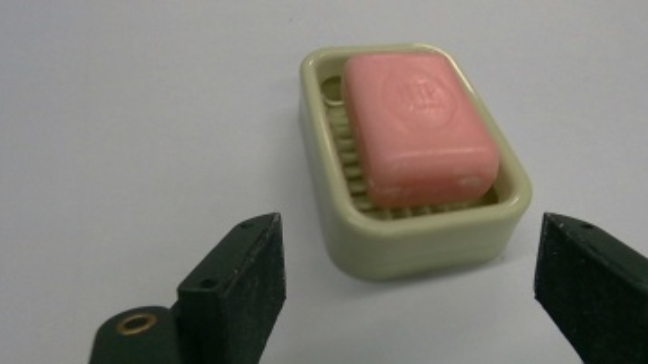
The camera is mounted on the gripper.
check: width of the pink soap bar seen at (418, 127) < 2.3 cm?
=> No
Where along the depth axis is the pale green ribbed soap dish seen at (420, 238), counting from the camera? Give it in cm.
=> Approx. 14.9 cm
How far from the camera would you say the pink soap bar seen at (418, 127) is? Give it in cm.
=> Approx. 15.6 cm
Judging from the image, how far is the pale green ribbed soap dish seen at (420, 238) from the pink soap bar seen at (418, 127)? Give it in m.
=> Approx. 0.045 m
